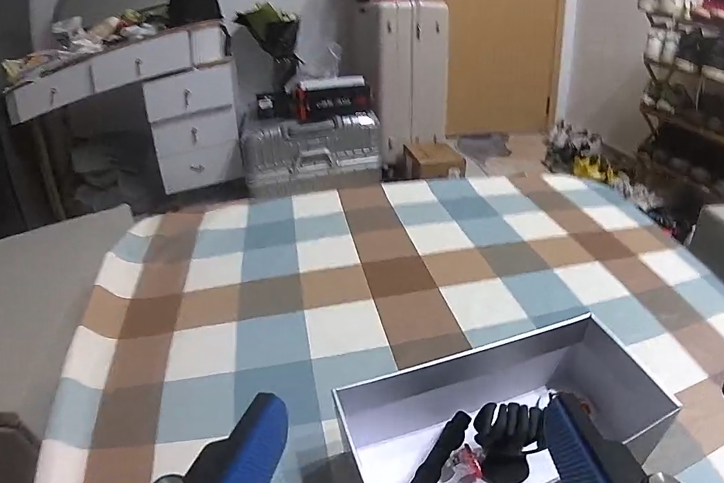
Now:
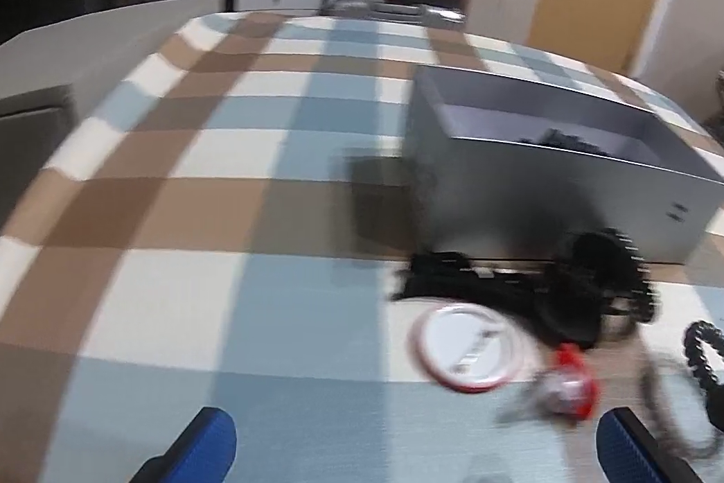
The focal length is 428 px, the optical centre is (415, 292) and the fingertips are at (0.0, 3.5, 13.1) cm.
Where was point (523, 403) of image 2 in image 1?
out of view
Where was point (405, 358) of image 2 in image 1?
out of view
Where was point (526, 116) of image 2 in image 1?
[455, 384]
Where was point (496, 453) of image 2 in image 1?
out of view
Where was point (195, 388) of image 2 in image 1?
out of view
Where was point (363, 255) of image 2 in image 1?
out of view
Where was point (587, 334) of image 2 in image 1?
out of view
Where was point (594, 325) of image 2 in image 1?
out of view
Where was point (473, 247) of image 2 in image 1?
out of view
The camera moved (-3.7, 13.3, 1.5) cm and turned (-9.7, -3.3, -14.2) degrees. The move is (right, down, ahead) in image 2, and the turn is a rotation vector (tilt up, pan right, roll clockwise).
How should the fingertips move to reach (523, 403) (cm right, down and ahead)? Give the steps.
Match in image 1: out of view, so can't triangulate
Depth ≈ 15.7 cm
Right of the camera ≈ 4.2 cm
Down from the camera ≈ 4.3 cm
Offset = (right, down, depth) - fingertips = (4.2, 4.3, 15.7) - (0.0, 3.5, 13.1) = (4.2, 0.8, 2.6) cm
Would closing now pinch that exact spot? no
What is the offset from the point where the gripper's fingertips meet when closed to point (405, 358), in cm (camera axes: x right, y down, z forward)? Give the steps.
Match in image 1: out of view, so can't triangulate
Depth ≈ 16.3 cm
Right of the camera = (x - centre x) * depth / focal length = (405 - 415) * 16.3 / 428 = -0.4 cm
Down from the camera = (y - centre y) * depth / focal length = (358 - 292) * 16.3 / 428 = 2.5 cm
Offset = (right, down, depth) - fingertips = (-0.4, 2.5, 16.3) - (0.0, 3.5, 13.1) = (-0.4, -1.0, 3.2) cm
Would closing now pinch that exact spot? no
